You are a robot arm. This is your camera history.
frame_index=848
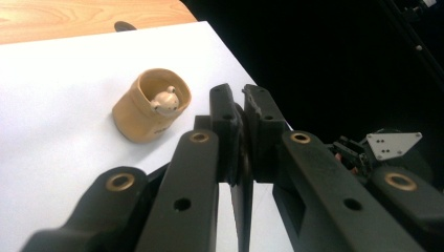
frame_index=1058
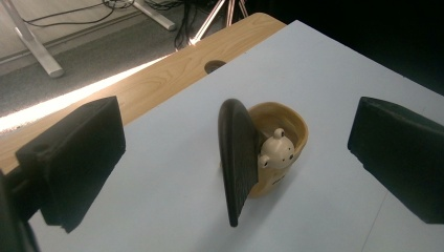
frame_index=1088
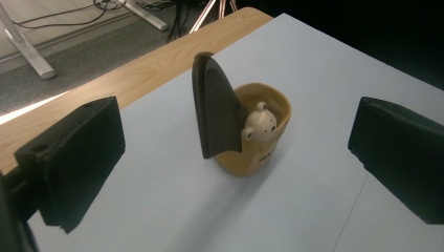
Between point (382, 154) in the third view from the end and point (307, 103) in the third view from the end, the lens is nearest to point (382, 154) in the third view from the end.
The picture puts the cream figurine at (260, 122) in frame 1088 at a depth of 19.4 centimetres.
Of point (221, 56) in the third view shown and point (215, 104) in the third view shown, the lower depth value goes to point (215, 104) in the third view shown.
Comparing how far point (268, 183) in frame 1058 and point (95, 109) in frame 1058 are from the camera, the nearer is point (95, 109) in frame 1058.
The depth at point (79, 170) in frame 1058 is 6.3 centimetres.
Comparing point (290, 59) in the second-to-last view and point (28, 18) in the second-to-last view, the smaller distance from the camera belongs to point (290, 59) in the second-to-last view.
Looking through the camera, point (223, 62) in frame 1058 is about 43.1 centimetres away.
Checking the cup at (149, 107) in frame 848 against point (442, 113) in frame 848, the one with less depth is the cup at (149, 107) in frame 848.
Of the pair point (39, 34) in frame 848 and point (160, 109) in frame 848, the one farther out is point (39, 34) in frame 848.
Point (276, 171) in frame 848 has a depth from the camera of 8.9 centimetres.
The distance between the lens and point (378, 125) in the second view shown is 7.3 centimetres.
